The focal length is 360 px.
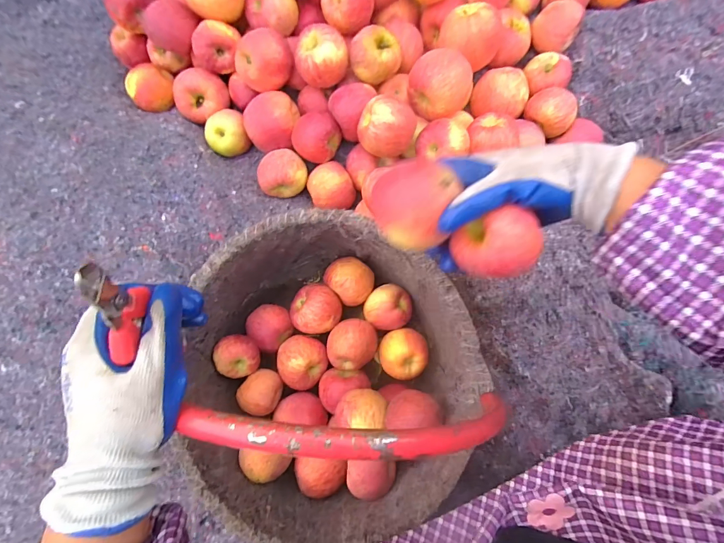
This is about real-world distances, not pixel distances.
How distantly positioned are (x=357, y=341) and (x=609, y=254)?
0.341 m

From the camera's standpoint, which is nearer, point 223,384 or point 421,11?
point 223,384

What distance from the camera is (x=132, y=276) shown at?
509 mm

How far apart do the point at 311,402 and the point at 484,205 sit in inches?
15.61

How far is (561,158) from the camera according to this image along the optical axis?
0.873 ft

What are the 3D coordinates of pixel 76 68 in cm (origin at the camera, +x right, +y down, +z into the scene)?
(-47.5, -33.8, 60.1)

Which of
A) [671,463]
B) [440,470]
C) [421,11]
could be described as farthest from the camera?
[421,11]

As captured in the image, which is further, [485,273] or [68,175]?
[68,175]

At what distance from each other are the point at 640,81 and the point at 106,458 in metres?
0.741

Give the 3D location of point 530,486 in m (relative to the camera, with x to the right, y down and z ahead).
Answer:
(0.180, 0.229, 0.384)

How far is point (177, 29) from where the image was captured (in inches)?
20.67

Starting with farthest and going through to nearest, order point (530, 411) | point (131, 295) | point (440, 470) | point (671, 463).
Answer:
point (530, 411), point (440, 470), point (671, 463), point (131, 295)

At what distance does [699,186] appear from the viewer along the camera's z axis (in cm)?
21.5

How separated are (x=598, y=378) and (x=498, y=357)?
0.383 feet

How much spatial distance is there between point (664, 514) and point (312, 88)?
622 mm

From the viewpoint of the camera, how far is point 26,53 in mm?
603

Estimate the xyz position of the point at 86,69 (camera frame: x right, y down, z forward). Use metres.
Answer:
(-0.460, -0.338, 0.603)

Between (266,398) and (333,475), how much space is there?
136 mm

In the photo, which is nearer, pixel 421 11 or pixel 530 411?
pixel 530 411

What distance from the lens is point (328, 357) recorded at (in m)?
0.533

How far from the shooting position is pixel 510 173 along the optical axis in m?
0.270

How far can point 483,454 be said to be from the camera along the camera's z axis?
1.554ft

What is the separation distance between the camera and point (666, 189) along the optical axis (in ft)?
0.726
